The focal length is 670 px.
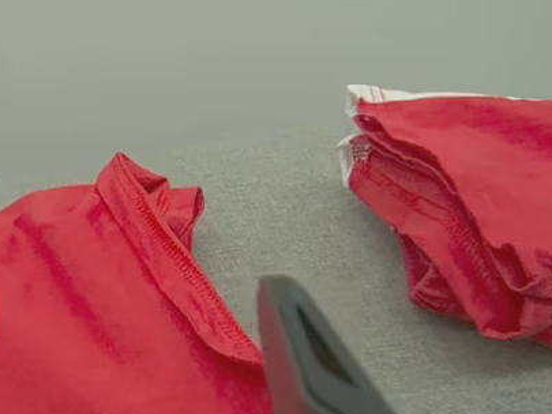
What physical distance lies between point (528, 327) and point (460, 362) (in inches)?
1.38

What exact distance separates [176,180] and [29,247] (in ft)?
0.435

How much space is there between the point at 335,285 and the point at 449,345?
0.053 metres

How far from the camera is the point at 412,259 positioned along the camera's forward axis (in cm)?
31.7

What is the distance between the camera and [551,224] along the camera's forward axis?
278 mm

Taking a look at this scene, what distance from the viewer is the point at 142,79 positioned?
0.723 metres

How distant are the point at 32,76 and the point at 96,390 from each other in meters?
0.542

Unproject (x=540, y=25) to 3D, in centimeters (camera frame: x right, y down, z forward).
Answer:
(27.6, -19.5, 82.9)

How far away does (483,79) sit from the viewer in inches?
33.07

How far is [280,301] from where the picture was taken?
4.10 inches

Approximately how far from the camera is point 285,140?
471mm

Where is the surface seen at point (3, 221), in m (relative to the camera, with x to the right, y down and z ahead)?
(-0.138, 0.007, 0.327)

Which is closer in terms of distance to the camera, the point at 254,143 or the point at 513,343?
the point at 513,343

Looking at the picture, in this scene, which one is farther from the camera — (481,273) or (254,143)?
(254,143)

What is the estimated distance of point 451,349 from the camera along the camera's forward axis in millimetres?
280

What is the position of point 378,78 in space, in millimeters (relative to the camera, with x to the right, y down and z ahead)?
(106, -141, 801)

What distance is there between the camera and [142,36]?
70.0cm

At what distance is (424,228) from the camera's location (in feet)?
0.928

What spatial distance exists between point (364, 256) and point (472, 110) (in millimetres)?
93

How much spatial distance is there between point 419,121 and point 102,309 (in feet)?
0.599
